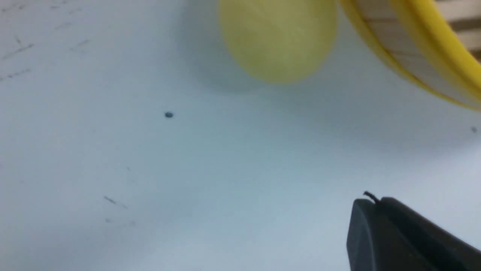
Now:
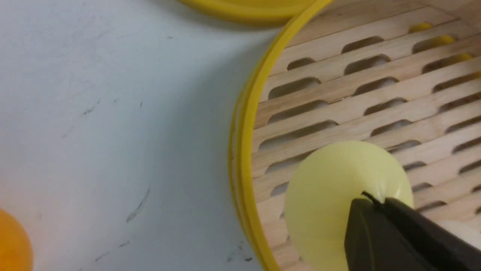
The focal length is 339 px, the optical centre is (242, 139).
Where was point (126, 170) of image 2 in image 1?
out of view
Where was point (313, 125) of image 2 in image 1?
out of view
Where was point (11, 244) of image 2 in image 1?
out of view
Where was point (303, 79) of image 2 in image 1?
out of view
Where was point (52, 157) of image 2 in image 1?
out of view
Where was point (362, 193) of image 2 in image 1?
moved
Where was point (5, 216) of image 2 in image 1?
out of view
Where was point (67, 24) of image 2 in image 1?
out of view
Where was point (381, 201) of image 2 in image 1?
on the gripper
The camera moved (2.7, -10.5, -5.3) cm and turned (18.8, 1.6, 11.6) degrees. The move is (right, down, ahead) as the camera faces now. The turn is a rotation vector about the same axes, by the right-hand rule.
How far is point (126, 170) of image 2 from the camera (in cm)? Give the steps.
In image 1: out of view, so can't triangulate
Depth: about 23.2 cm
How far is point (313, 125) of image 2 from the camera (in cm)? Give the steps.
In image 1: out of view, so can't triangulate
Depth: about 22.2 cm
